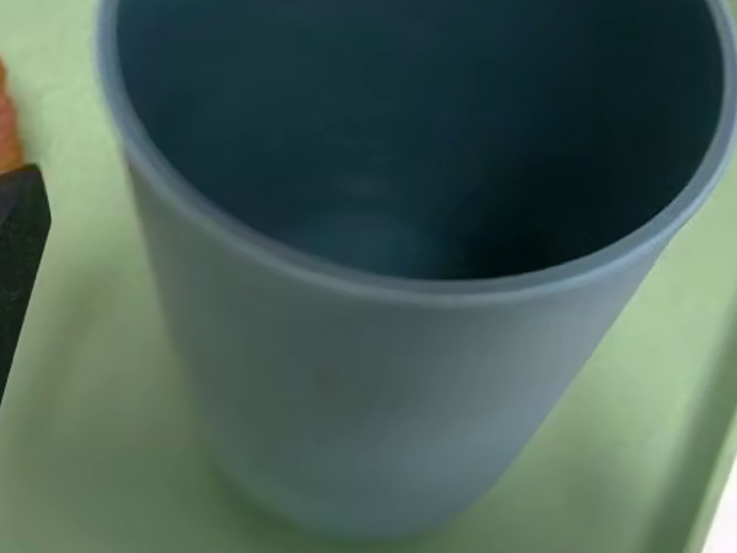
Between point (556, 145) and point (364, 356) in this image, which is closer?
point (364, 356)

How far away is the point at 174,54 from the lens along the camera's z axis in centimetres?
12.3

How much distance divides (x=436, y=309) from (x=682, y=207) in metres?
0.027

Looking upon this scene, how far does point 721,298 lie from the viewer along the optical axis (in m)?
0.212

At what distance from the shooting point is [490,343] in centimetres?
9.6

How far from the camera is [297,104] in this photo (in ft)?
0.519

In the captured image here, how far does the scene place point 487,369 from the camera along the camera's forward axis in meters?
0.102

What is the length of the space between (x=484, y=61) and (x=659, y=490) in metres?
0.094

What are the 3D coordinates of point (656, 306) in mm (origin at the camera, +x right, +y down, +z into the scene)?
(63, 6, 210)

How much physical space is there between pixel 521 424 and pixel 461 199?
0.056 meters

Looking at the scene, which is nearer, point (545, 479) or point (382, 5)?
point (382, 5)

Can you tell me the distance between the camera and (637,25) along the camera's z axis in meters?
0.121

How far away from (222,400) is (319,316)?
47 mm

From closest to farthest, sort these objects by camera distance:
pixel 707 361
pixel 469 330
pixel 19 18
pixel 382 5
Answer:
pixel 469 330
pixel 382 5
pixel 707 361
pixel 19 18

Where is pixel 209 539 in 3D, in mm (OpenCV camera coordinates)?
(-30, 49, 176)

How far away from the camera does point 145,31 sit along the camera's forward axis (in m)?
0.111

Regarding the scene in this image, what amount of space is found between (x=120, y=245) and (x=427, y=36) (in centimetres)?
9.1

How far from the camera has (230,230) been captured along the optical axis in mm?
86

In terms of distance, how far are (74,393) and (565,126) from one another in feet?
0.359

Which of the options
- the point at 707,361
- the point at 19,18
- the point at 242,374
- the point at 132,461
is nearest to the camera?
the point at 242,374

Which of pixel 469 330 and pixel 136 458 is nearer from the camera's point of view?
pixel 469 330

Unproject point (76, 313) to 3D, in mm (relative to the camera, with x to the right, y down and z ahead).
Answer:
(-62, 8, 196)

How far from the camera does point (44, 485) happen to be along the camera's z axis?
178mm
